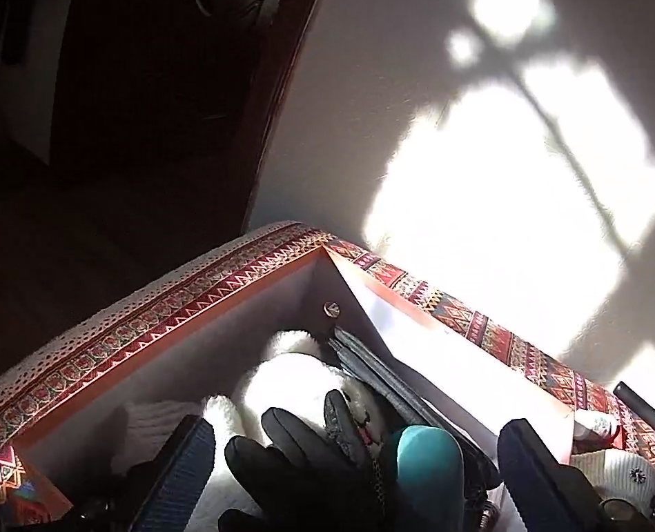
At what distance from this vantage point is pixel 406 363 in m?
0.398

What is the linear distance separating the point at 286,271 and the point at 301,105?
0.487 m

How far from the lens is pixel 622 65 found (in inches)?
19.05

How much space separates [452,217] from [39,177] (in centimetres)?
140.1

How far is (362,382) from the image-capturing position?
324 millimetres

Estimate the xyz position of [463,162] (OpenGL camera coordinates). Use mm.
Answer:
(223, 175, -668)

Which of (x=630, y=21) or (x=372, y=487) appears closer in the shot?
(x=372, y=487)

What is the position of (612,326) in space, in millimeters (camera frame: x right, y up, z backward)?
(509, -99, -633)

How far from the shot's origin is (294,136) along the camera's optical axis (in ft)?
2.596

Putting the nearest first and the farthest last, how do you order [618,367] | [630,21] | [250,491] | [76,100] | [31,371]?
[250,491], [31,371], [630,21], [618,367], [76,100]

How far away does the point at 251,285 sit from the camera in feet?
1.119

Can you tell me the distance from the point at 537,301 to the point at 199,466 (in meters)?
0.718

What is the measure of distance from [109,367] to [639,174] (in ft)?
2.501

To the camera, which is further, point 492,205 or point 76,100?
point 76,100

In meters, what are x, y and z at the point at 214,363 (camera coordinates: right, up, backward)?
(-0.090, -0.076, -0.324)

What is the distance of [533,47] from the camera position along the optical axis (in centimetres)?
54.3

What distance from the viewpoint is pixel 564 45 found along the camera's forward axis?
0.518m

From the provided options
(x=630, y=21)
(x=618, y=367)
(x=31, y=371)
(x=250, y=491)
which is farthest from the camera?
(x=618, y=367)

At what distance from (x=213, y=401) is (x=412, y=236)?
0.565 metres

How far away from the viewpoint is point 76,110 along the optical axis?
112.4cm

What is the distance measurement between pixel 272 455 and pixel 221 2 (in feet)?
5.241

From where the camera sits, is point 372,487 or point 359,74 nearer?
point 372,487

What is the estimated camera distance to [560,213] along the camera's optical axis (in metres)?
0.620
